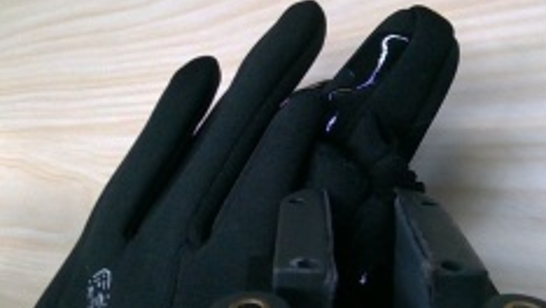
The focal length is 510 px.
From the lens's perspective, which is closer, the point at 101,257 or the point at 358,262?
the point at 358,262

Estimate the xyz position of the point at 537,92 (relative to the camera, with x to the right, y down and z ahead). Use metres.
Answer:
(0.081, -0.019, 0.150)

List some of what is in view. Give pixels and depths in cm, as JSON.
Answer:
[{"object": "black glove", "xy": [199, 201], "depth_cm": 12.0}]

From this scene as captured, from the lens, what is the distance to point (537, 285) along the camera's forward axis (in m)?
0.127

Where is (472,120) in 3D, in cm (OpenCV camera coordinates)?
(6.3, -1.1, 15.8)

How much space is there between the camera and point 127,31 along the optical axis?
298mm

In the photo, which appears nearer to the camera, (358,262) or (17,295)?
(358,262)

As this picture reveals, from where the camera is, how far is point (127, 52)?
28.8 centimetres

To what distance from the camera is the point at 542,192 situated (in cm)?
13.6

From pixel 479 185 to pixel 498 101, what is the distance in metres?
0.028

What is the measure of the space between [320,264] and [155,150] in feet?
0.234

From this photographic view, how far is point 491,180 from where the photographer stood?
0.146 m

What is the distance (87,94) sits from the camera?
0.959 feet

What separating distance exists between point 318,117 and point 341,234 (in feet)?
0.104

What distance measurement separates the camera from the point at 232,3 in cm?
25.4

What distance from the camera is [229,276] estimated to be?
103 millimetres

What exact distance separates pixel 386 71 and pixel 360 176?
30 mm

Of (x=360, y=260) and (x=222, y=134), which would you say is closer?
(x=360, y=260)
